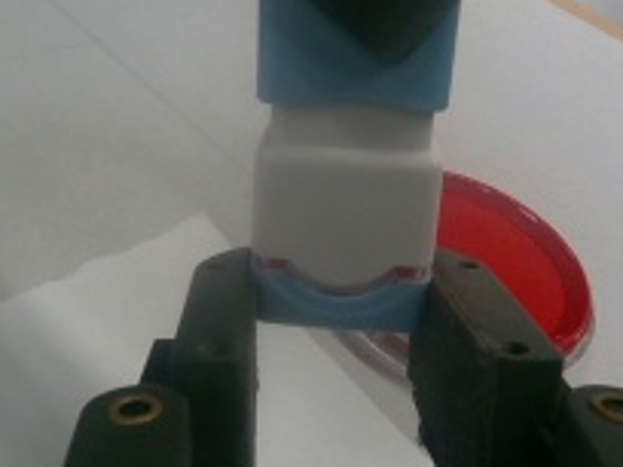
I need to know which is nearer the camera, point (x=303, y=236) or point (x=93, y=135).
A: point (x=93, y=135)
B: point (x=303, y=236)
B
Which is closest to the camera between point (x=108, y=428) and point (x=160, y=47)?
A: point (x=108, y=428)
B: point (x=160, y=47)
A
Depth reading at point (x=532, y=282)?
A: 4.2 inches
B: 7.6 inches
B
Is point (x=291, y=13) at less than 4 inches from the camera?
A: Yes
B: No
A
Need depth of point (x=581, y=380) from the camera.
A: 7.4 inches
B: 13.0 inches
A
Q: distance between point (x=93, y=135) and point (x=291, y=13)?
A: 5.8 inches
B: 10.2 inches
A
